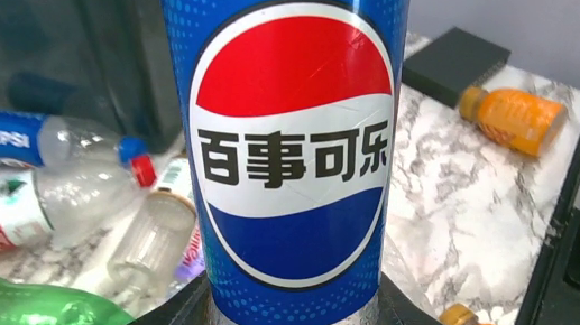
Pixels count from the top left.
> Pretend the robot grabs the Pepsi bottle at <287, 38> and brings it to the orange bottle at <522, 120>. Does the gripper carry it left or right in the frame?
right
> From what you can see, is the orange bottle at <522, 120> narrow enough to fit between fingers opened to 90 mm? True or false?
true
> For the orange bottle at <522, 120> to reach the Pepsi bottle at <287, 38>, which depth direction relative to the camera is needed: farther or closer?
closer
